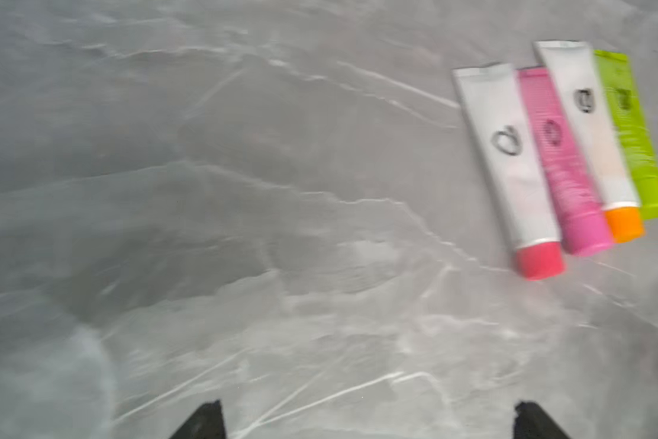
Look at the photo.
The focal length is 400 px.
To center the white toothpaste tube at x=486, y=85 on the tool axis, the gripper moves 3.4 inches to the right and 0.8 inches up.
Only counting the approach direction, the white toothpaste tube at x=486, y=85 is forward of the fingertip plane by 10.1 inches.
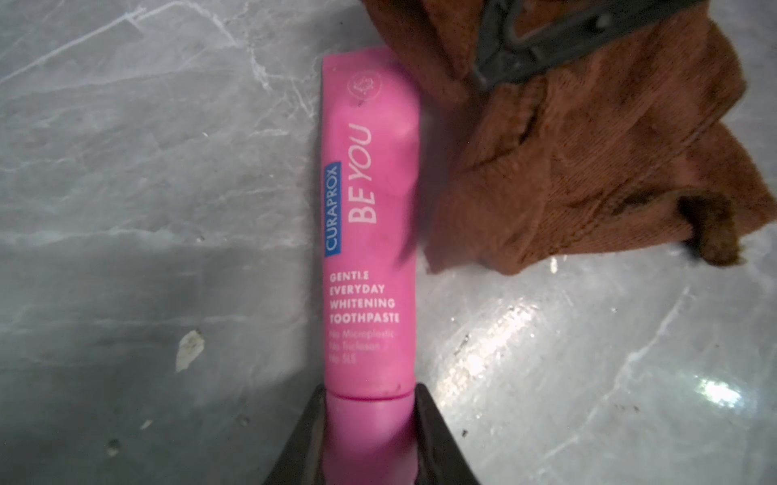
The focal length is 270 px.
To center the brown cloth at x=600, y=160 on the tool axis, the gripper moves 3.7 inches to the right and 2.6 inches up.
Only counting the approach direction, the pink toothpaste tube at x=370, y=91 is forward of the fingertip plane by 1.9 inches.
